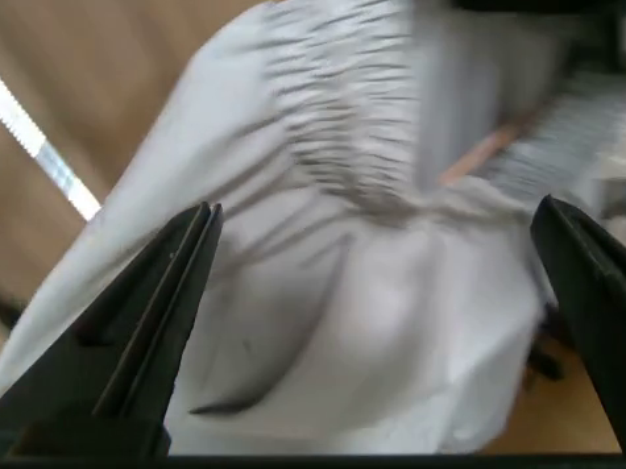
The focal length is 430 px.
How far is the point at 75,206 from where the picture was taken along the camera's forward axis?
0.737 m

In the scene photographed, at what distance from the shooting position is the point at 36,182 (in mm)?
695

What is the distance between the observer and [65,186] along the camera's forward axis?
0.709 meters

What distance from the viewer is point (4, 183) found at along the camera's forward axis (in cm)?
68.2

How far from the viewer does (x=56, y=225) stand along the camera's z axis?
0.755 metres

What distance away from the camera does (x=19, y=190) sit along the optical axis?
0.696 metres

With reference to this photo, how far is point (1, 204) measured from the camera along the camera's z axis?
27.65 inches
